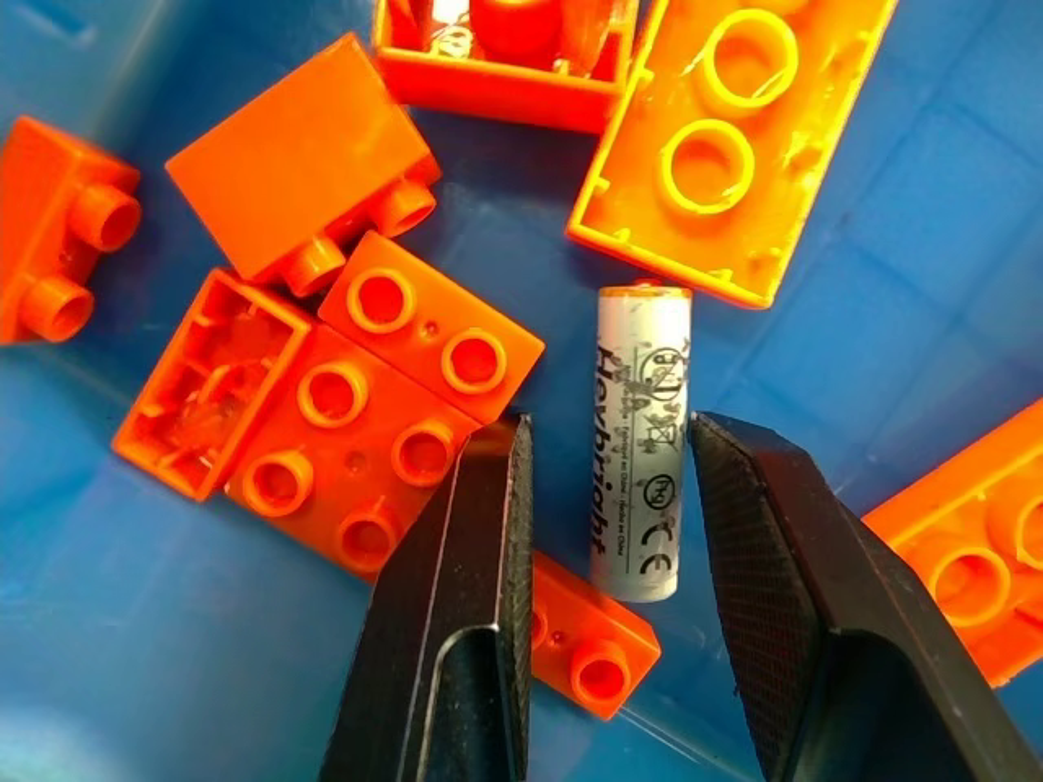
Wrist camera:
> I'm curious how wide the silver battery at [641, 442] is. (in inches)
It's about 0.5 in across.
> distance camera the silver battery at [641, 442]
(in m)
Somewhere near 0.098 m.
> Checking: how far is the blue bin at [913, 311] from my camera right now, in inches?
Its depth is about 4.2 in.
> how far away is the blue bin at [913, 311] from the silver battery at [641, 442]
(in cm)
Straight line: 5.3 cm.
